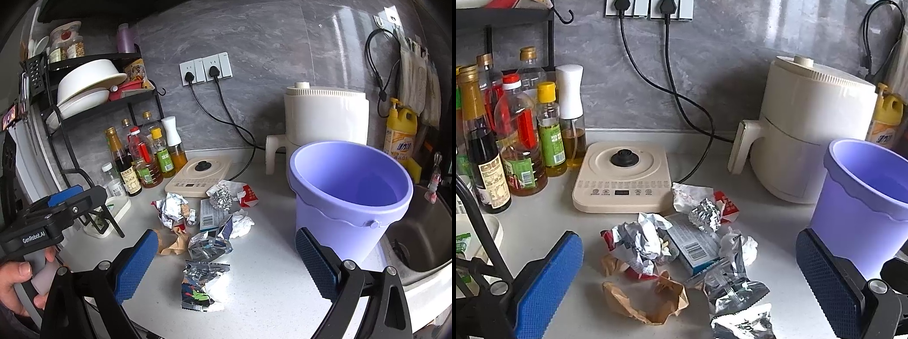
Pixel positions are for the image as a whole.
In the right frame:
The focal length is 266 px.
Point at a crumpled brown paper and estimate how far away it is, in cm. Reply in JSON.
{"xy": [672, 305], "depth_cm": 25.2}
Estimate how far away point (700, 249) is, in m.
0.34
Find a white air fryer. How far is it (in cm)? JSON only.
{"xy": [809, 136], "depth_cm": 41.0}
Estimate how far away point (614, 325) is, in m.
0.25
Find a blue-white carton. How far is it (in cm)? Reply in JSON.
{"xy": [694, 246], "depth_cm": 34.8}
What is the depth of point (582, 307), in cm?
26.3
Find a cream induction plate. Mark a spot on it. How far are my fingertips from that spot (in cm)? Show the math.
Where the fingertips would meet: pixel (686, 227), depth ≈ 13.1 cm
Cream induction plate: pixel (623, 179), depth ≈ 45.9 cm
Ahead = object depth - fingertip depth = 45.9 - 13.1 = 32.8 cm
Right of the fingertips ≈ -11.2 cm
Down from the fingertips ≈ 0.2 cm
Total distance = sqrt(ahead^2 + right^2 + down^2) = sqrt(32.8^2 + (-11.2)^2 + 0.2^2) = 34.7 cm
